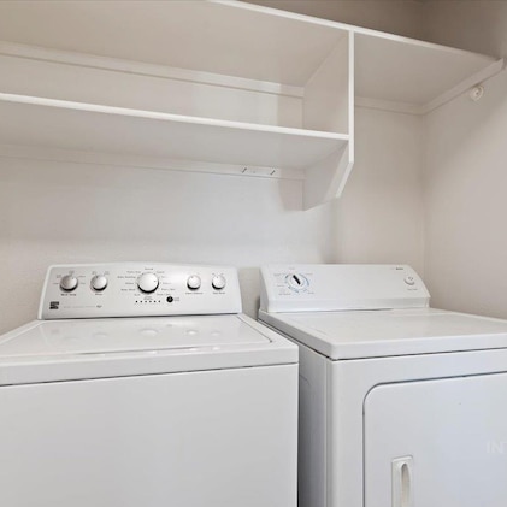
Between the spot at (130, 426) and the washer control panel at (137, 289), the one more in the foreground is the spot at (130, 426).
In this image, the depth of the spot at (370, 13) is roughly 1.7m.
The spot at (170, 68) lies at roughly 1.5m from the camera.
